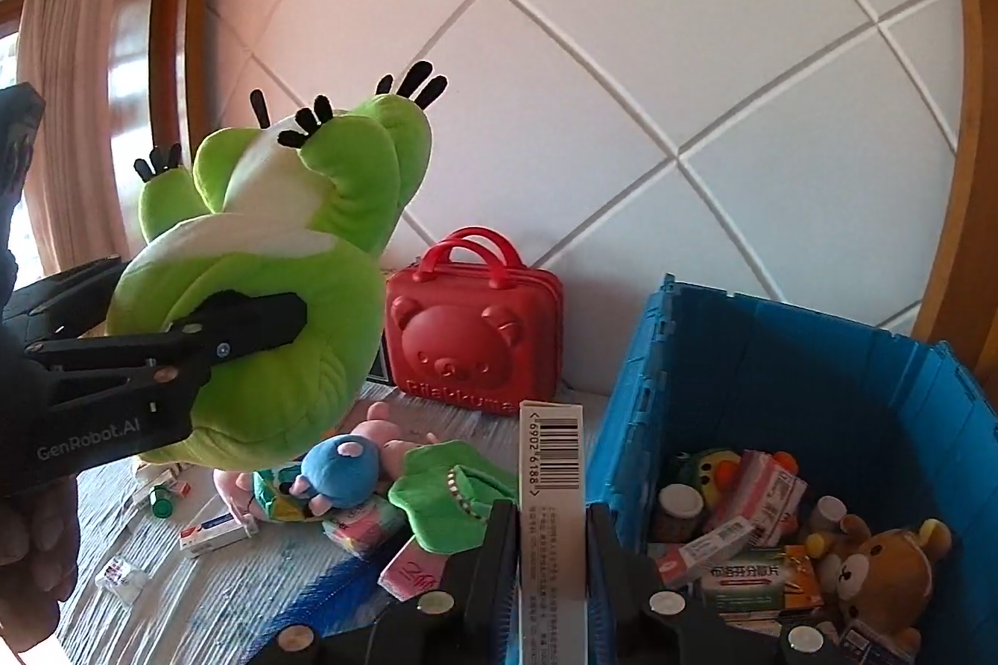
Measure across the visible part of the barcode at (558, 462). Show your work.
Real span ≈ 1.9 cm
Edge pixels: (558, 419), (558, 489)
Span in pixels = 489 − 419 = 70 px
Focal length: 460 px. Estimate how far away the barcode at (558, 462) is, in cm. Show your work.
Depth = focal length × real span / span in pixels = 460 × 1.9 / 70 = 12.5 cm
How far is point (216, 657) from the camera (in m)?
0.387
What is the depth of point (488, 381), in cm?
72.4
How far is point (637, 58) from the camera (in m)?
0.532
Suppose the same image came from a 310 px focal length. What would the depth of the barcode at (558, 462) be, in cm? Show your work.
Depth = focal length × real span / span in pixels = 310 × 1.9 / 70 = 8.4 cm
